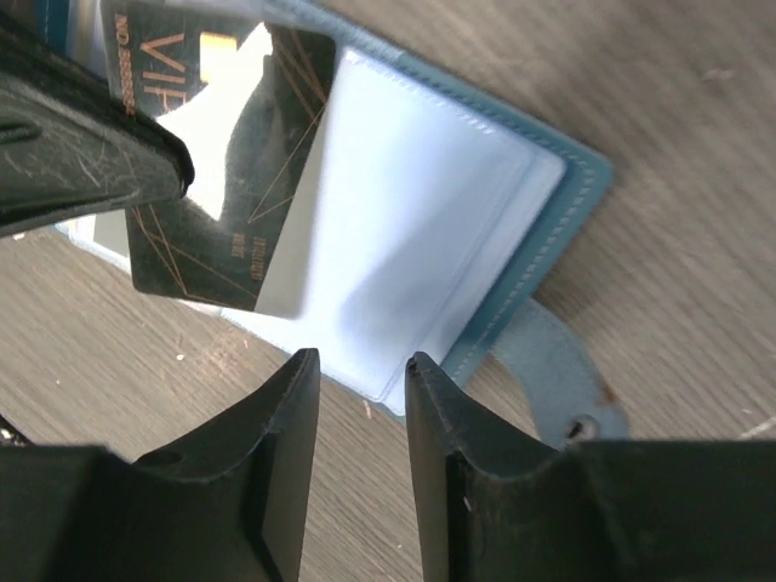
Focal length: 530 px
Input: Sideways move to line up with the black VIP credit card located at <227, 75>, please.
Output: 3.2 cm to the left
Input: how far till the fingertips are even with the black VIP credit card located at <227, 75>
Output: 4.2 cm
